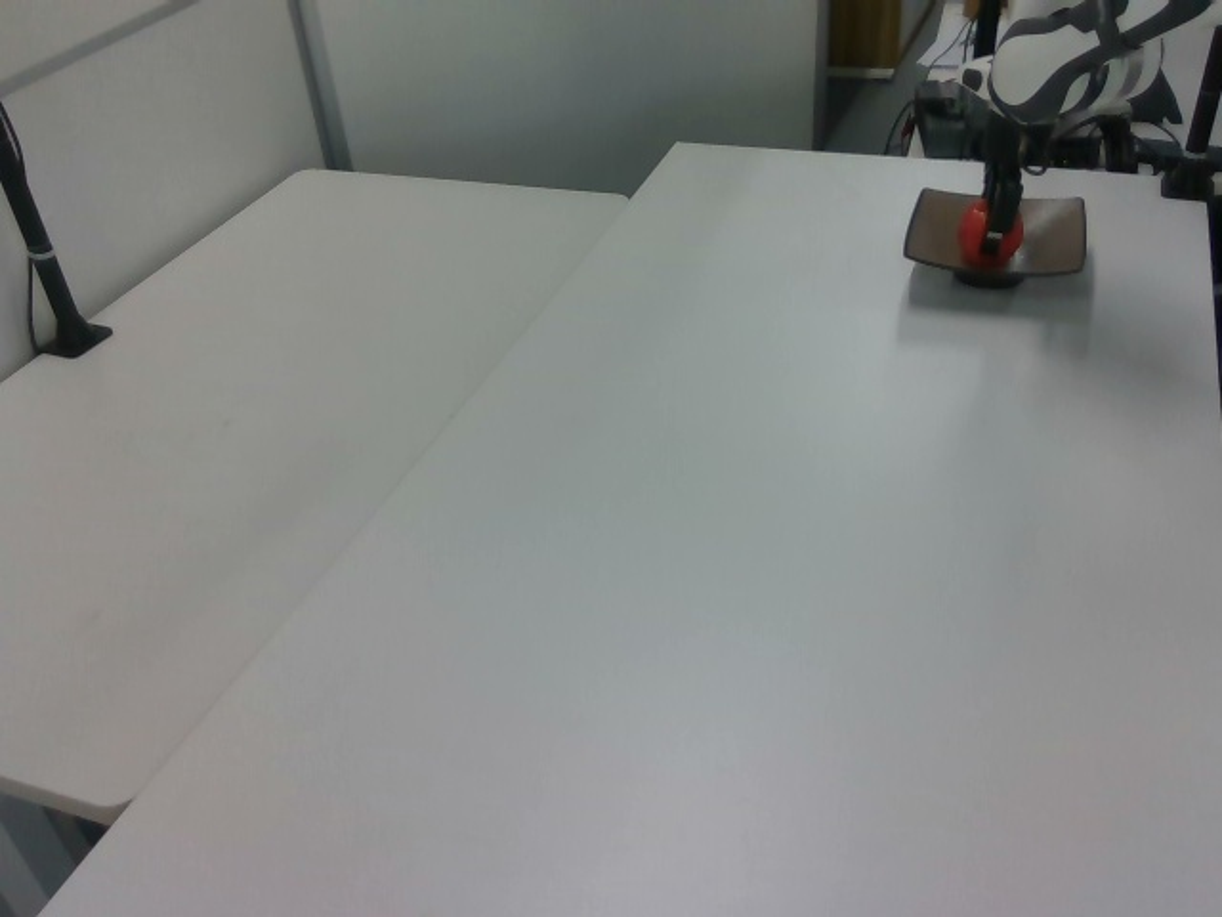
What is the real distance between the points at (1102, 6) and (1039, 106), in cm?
11.6
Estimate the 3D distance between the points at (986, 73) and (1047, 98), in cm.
18.9
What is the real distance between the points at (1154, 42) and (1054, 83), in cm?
13.1
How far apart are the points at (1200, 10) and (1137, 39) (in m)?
0.060
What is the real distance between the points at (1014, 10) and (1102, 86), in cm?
15.2
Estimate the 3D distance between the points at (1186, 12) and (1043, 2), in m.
0.228
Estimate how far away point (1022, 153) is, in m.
1.354
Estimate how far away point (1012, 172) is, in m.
1.371
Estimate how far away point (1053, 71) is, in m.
1.148
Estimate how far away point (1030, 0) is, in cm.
124.7
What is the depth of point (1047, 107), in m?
1.178
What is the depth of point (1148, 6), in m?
1.050
